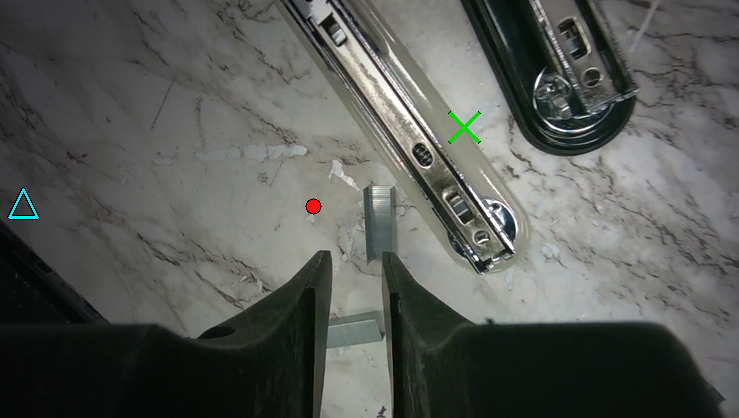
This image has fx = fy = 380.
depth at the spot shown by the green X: 0.15 meters
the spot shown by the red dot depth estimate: 0.18 meters
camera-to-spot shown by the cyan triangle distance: 0.23 meters
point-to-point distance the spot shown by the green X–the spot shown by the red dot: 0.08 meters
